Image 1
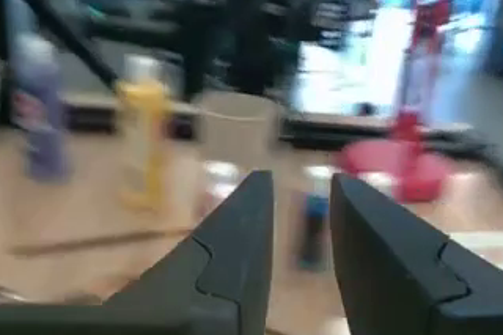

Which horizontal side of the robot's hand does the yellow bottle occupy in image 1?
Left.
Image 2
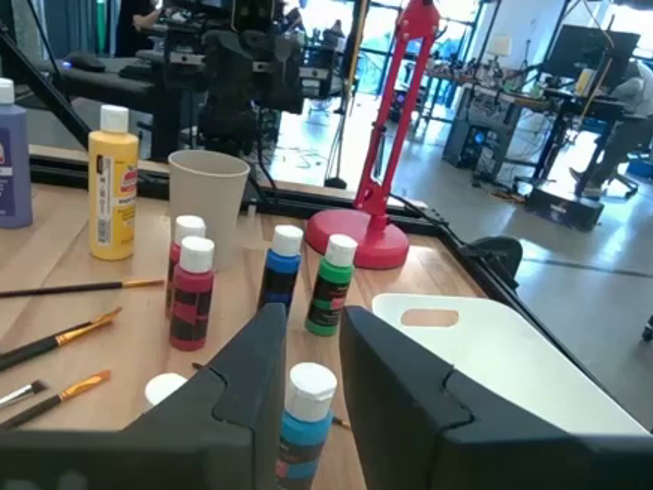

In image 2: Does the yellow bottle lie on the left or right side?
Left.
